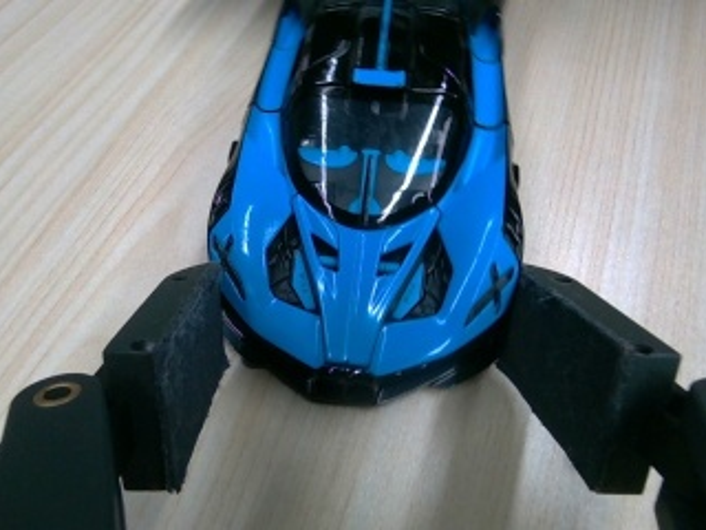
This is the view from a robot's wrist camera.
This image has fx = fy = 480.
[request] depth from camera for the spot at (173, 51)
Give it in centimetres.
[reply] Approximately 16.1 centimeters.
[request] The spot at (334, 232) vs the spot at (107, 179): is the first one farther from the camera? Yes or no?
[reply] No.
[request] please estimate depth for the spot at (115, 270)
Give it in centimetres.
[reply] Its depth is about 12.2 centimeters.
[request] depth from camera for the spot at (49, 224)
Give it in centimetres.
[reply] That's 12.8 centimeters.
[request] The spot at (323, 168) further away than the spot at (69, 104)? Yes or no?
[reply] No.
